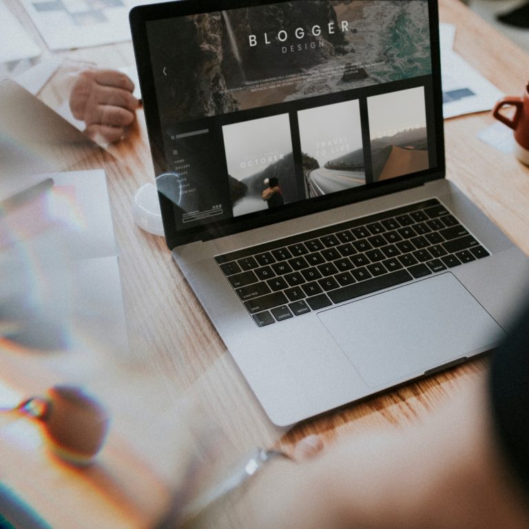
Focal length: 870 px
- straight-line distance the laptop keyboard at (347,260) to the laptop trackpad at (410,329) (mm): 107
- depth to the laptop keyboard at (347,260) (mm): 922
- the laptop trackpad at (410,329) camera depth (mm): 862
- the spacebar key at (369,286) depth from viewpoint (mm): 899
- the surface at (304,123) compared to the surface at (236,444), nearer: surface at (236,444)
- camera depth of the surface at (133,379) (mm): 836
- spatial distance the surface at (236,444) to the spacebar key at (369,286) (mm): 222
- the surface at (208,294) distance from lens (mm): 886
